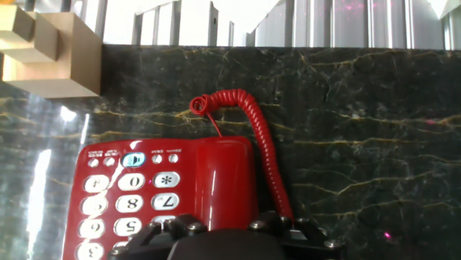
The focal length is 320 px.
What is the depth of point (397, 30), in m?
0.331
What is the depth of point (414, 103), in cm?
31.7
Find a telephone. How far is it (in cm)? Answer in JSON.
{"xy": [148, 180], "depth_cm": 27.8}
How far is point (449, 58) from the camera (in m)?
0.324
